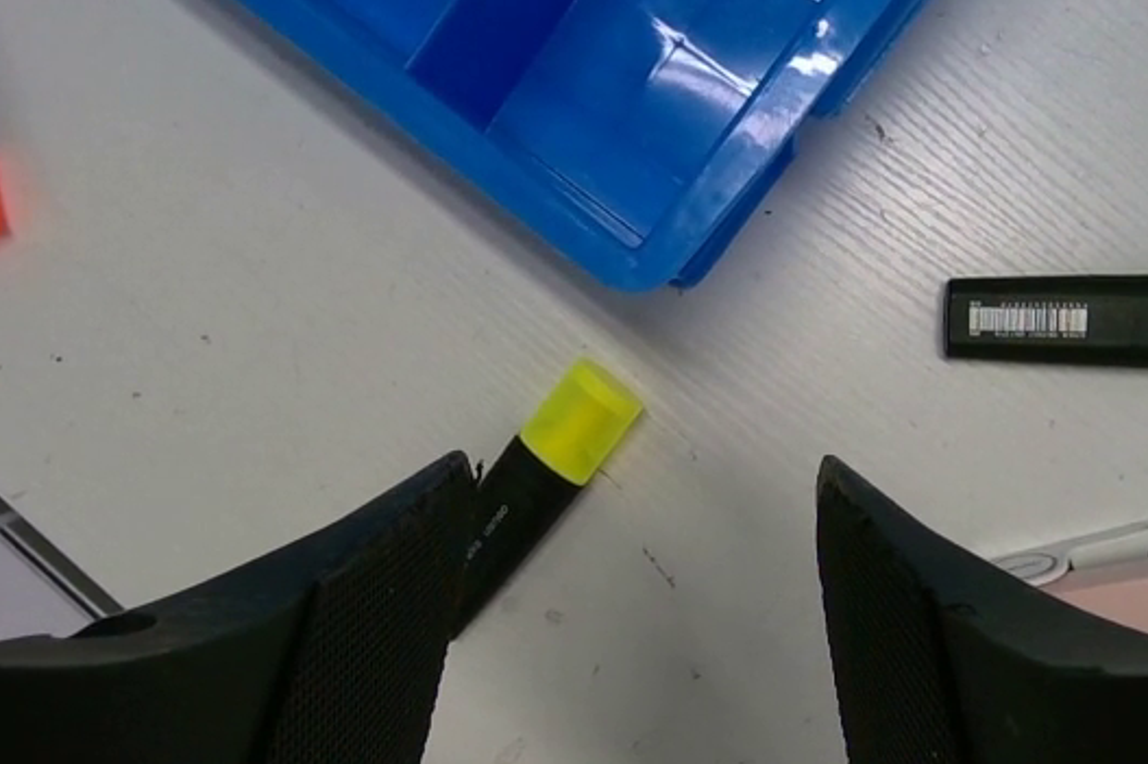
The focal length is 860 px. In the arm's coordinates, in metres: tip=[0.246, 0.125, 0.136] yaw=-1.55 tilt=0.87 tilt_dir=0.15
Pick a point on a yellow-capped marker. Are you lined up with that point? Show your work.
Yellow-capped marker: at (569, 440)
Going straight down, the gripper lands at: (717, 419)
Error right in the picture ~ -0.044 m
Error up in the picture ~ -0.006 m
Picture right, in the arm's axes = (cos(yaw), sin(yaw)) = (cos(-1.55), sin(-1.55)) = (0.021, -1.000)
Picture up, in the arm's axes = (-sin(yaw), cos(yaw)) = (1.000, 0.021)
Move = error right * picture right + error up * picture up = -0.044 * (0.021, -1.000) + (-0.006) * (1.000, 0.021) = (-0.007, 0.044) m
New position = tip + move = (0.246, 0.125) + (-0.007, 0.044) = (0.239, 0.169) m
Distance to move = sqrt((-0.007)**2 + 0.044**2) = 0.045 m
Lined up (within 0.02 m)? 0.045 >= 0.02, so no
